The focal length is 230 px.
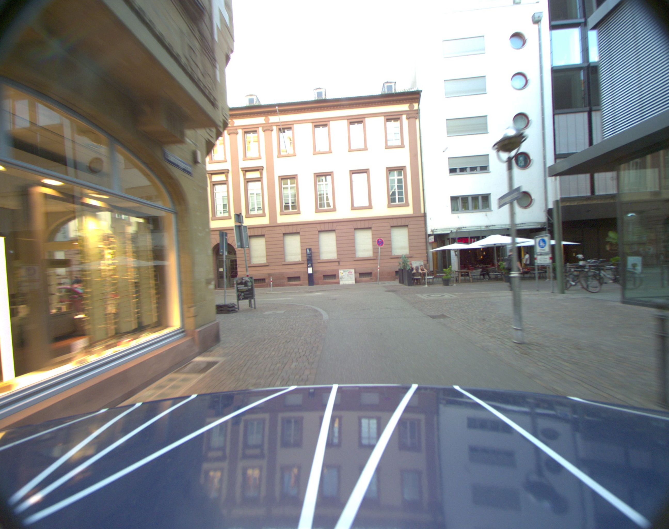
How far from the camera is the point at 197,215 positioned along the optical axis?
14.7ft

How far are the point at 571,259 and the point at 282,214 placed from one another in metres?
22.1

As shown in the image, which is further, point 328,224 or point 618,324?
point 328,224

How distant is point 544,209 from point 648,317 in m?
14.9

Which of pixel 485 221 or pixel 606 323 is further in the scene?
pixel 485 221

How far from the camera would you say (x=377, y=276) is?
57.5ft

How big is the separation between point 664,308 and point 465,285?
313 inches

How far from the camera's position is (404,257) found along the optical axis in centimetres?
1739

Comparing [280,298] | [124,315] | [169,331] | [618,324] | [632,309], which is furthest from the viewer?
[280,298]

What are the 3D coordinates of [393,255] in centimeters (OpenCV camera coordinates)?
(440, -86, 1774)

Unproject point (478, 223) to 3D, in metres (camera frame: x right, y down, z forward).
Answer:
(10.46, -3.17, 17.21)

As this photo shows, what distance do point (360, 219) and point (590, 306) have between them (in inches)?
509

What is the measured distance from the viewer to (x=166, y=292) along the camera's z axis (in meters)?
4.13

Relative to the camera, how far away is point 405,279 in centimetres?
1426

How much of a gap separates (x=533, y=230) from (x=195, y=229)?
895 inches

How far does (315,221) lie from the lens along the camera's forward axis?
58.2 feet

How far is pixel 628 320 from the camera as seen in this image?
5.30 metres

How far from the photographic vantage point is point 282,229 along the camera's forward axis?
17808mm

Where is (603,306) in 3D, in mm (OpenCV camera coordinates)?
(7552, 1105, 6631)

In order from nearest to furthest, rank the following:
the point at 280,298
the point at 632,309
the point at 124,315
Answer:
the point at 124,315
the point at 632,309
the point at 280,298

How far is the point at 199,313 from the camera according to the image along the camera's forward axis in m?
4.35

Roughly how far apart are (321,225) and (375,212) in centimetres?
417

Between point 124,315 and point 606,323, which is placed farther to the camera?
point 606,323
